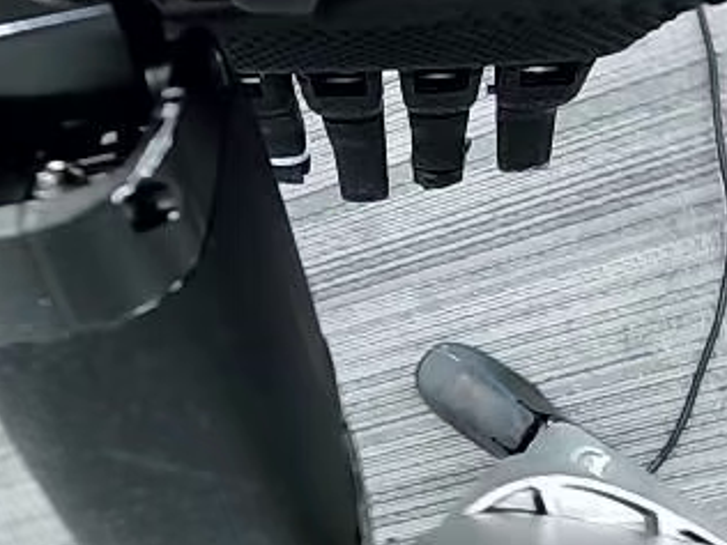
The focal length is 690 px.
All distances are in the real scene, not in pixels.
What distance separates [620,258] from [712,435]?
6.12 inches

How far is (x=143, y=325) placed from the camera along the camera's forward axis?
2.44 inches

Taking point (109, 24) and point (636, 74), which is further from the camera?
point (636, 74)

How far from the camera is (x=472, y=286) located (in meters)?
0.60

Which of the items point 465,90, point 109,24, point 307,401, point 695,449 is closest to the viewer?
point 109,24

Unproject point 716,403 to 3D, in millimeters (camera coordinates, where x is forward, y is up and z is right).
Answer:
(560, -103, 280)

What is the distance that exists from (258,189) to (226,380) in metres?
0.02

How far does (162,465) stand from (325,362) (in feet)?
0.07

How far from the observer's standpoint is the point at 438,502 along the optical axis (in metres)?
0.60

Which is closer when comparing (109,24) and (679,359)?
(109,24)

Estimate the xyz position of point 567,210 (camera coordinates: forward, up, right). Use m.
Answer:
(0.582, 0.053, 0.170)

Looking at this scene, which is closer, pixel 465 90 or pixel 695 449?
pixel 465 90

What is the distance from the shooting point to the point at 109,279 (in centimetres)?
5.8

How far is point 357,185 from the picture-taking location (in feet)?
0.52

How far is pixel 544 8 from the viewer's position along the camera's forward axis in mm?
68

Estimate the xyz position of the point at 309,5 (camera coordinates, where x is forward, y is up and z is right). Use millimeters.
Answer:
(64, 25, -5)

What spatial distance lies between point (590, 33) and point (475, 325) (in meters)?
0.53

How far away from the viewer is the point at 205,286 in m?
0.06

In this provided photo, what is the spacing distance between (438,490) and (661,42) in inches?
16.51

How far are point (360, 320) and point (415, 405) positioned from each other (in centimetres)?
8.8

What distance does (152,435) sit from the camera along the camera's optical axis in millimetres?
69

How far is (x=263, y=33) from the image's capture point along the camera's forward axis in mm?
68

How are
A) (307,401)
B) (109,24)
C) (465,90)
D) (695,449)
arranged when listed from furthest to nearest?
(695,449) → (465,90) → (307,401) → (109,24)
